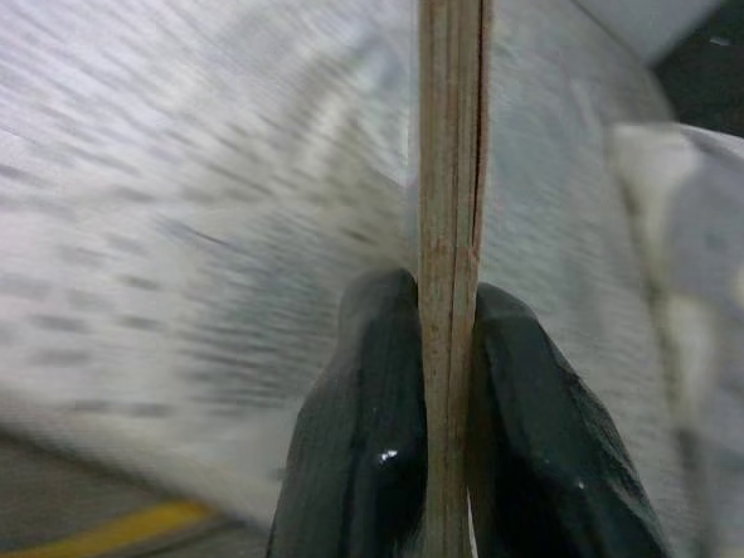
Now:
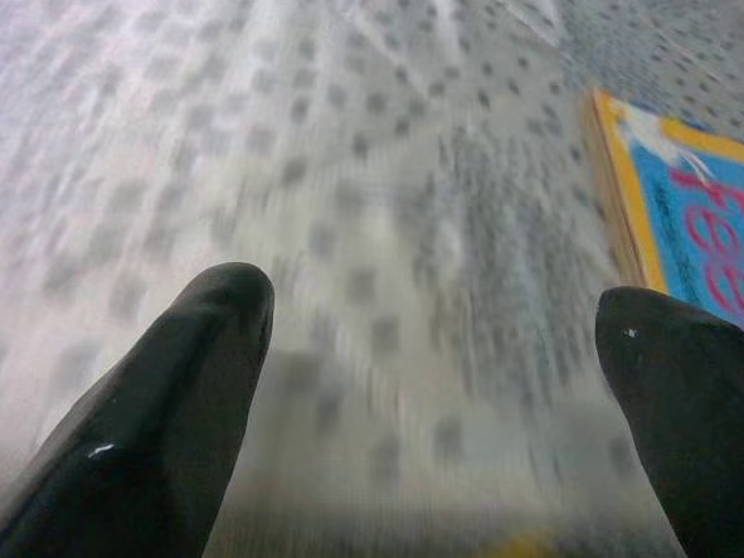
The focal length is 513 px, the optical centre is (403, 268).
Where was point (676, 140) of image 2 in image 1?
hidden
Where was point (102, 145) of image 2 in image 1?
out of view
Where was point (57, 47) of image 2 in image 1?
out of view
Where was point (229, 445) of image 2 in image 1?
on the gripper
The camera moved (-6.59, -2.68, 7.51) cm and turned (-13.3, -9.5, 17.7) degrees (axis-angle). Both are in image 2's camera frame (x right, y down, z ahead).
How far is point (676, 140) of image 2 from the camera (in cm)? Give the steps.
Match in image 1: hidden, so can't triangulate
Depth ≈ 21.2 cm
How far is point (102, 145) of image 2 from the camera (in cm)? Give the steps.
Match in image 1: out of view, so can't triangulate
Depth ≈ 13.3 cm
